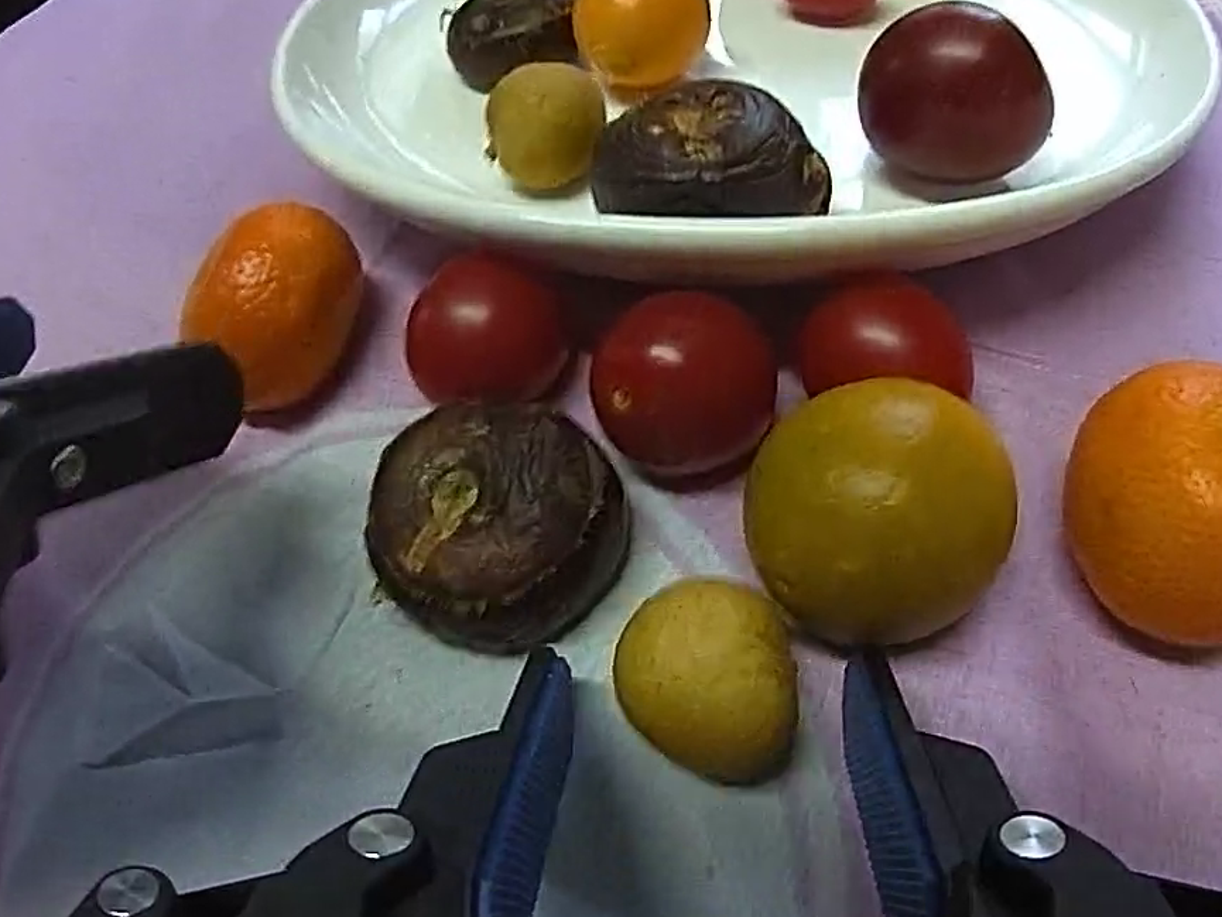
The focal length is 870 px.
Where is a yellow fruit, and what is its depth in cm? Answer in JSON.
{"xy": [701, 666], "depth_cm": 10.9}
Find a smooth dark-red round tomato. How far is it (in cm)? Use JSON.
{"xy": [685, 366], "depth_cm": 13.5}
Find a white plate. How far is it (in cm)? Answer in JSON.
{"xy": [370, 99], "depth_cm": 21.2}
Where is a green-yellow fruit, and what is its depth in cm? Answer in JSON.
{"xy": [544, 112], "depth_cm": 17.6}
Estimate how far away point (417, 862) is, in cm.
7.3
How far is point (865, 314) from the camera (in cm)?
13.9
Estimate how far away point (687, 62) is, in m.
0.203
